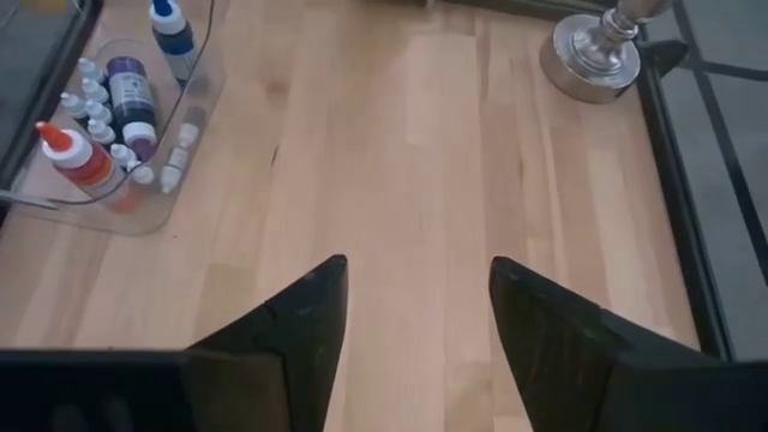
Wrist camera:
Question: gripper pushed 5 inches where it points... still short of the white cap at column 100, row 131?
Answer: Yes

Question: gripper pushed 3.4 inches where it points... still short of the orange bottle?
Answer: Yes

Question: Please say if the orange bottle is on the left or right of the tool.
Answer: Left

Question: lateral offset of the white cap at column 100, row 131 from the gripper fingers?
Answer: Left 10.9 inches

